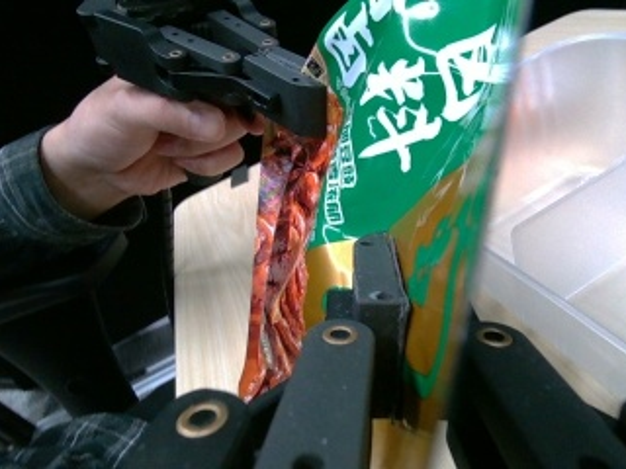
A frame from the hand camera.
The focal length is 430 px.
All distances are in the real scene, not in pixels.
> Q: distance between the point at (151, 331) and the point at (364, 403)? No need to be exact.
1177 millimeters
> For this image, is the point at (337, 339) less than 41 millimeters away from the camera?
nope
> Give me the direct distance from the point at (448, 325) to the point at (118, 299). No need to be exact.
1100 millimeters
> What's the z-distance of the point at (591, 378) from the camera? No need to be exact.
174 millimeters
